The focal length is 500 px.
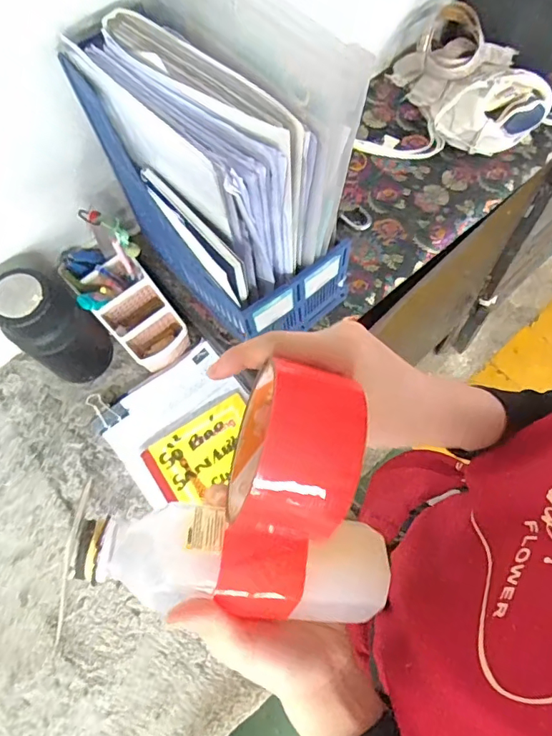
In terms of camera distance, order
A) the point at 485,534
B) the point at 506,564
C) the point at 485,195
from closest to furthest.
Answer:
the point at 506,564 → the point at 485,534 → the point at 485,195

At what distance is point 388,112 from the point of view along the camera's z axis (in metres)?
0.886

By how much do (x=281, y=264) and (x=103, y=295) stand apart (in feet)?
0.895

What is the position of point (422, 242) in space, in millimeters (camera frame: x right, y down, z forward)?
(232, -194, 772)

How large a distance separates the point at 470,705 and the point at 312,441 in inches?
5.48

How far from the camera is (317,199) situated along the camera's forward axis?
548 mm

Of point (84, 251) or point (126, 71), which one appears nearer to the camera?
point (126, 71)

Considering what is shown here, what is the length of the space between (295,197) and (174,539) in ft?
1.247

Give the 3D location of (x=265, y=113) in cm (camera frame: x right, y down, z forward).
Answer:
(-0.7, -22.5, 46.0)

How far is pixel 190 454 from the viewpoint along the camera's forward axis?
73.9 centimetres

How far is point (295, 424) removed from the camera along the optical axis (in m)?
0.245

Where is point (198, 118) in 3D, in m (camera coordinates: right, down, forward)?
(-0.068, -0.224, 0.474)

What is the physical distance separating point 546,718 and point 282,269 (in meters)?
0.512

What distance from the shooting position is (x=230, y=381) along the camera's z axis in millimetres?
778

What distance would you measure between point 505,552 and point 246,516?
0.148 meters

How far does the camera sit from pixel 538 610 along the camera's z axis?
223 mm

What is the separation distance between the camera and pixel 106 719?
2.072 ft

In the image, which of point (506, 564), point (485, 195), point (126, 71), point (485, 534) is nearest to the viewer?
point (506, 564)

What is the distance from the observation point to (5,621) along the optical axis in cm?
68.6

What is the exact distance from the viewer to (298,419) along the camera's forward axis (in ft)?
0.807

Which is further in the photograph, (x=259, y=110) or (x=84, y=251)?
(x=84, y=251)

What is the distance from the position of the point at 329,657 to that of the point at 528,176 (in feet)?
2.718
